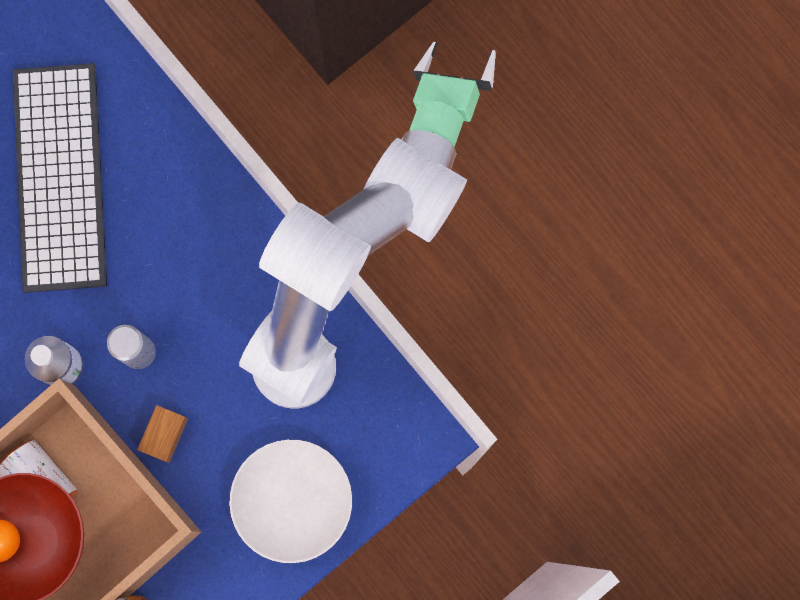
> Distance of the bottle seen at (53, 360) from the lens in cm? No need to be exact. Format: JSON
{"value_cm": 242}
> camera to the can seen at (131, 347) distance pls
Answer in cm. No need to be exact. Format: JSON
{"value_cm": 242}
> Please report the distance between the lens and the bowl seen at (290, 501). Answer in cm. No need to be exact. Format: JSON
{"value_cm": 251}
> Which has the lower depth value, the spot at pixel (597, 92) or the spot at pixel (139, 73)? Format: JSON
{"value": "spot at pixel (139, 73)"}
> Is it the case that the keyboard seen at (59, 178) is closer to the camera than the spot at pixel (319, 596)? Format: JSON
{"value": true}
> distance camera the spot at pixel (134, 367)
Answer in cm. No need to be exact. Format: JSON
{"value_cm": 252}
